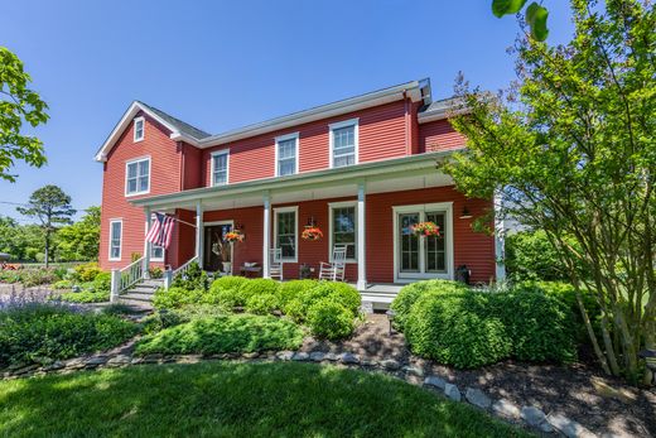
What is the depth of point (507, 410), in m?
2.805
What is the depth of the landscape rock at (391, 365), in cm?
377.2
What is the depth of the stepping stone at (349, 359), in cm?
396.2
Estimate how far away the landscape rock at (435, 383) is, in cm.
330.3
